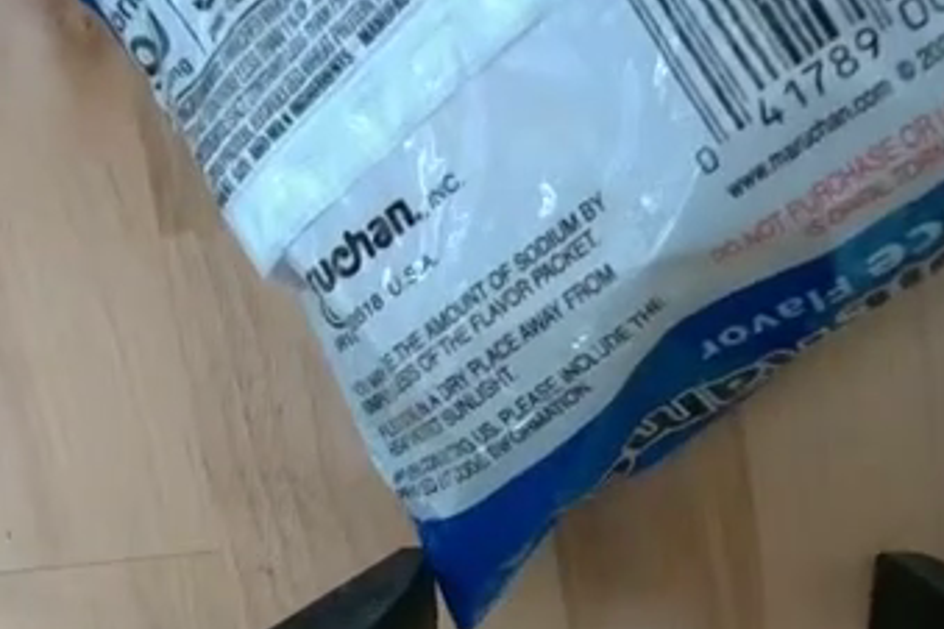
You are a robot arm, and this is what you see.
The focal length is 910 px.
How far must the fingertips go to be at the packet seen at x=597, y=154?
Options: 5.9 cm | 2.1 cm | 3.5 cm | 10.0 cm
5.9 cm
